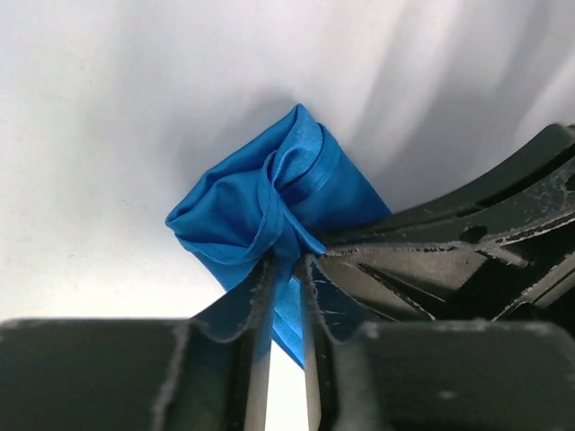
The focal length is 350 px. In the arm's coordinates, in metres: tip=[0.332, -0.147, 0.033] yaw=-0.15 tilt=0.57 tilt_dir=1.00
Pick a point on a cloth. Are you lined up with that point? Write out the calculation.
Cloth: at (288, 188)
Going straight down, the gripper lands at: (280, 258)
Error right in the picture ≈ 0.003 m
Error up in the picture ≈ 0.032 m
Picture right, in the arm's axes = (cos(yaw), sin(yaw)) = (cos(-0.15), sin(-0.15)) = (0.989, -0.149)
Picture up, in the arm's axes = (-sin(yaw), cos(yaw)) = (0.149, 0.989)
Move = error right × picture right + error up × picture up = 0.003 × (0.989, -0.149) + 0.032 × (0.149, 0.989) = (0.008, 0.031) m
New position = tip + move = (0.332, -0.147) + (0.008, 0.031) = (0.340, -0.116) m
Length of the move = √(0.008² + 0.031²) = 0.032 m
Lined up (within 0.02 m)? 0.032 ≥ 0.02, so no
